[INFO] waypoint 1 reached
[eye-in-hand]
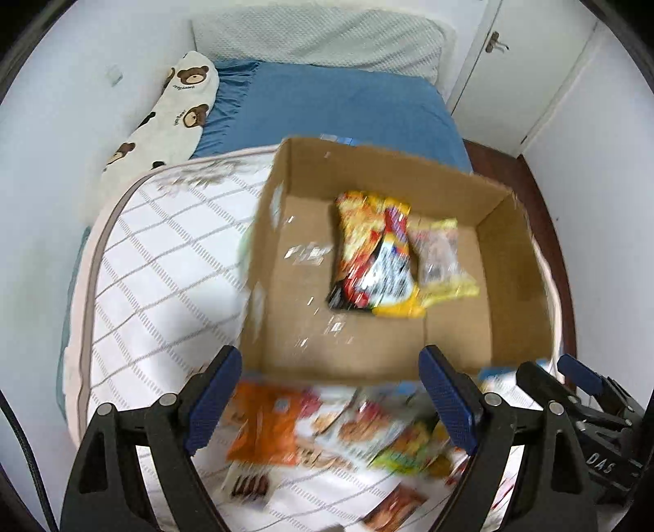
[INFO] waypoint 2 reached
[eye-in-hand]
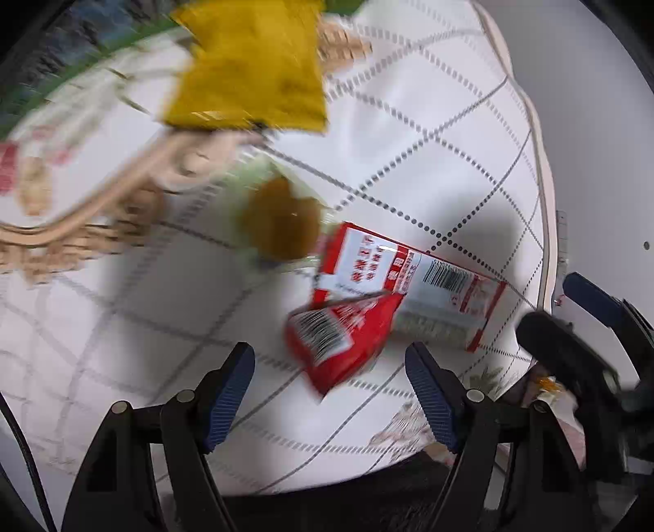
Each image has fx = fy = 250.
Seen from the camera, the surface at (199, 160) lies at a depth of 4.1 inches.
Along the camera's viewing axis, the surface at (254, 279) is 5.2 inches out.
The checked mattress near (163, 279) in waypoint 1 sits 10.6 inches from the camera.
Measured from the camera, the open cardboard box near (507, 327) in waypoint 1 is 11.6 inches away.
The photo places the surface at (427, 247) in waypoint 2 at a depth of 5.9 inches.
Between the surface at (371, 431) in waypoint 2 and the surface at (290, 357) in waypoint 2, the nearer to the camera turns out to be the surface at (290, 357) in waypoint 2.
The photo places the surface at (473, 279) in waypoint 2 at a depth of 6.6 inches.
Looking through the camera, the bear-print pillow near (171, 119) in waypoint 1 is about 32.1 inches away.
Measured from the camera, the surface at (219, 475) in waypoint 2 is 6.2 inches away.
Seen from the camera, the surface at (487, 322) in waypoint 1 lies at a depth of 12.7 inches.
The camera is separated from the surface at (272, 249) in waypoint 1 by 11.2 inches.
